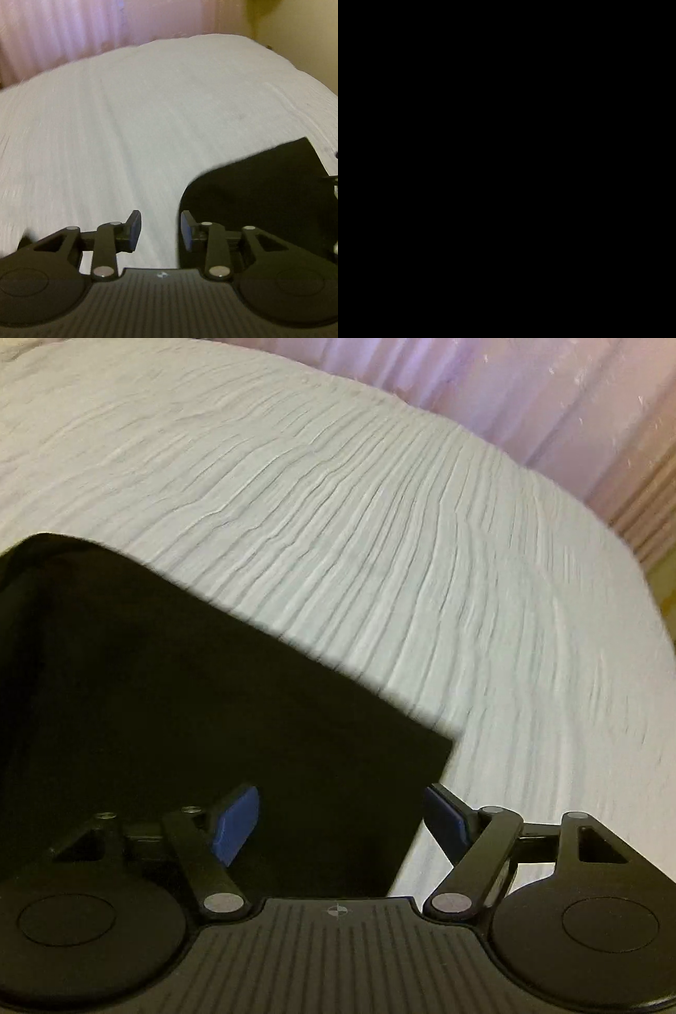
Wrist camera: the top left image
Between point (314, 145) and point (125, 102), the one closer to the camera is point (314, 145).
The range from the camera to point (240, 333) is 4 centimetres.
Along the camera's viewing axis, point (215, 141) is 47 centimetres out.
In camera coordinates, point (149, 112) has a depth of 54 centimetres.
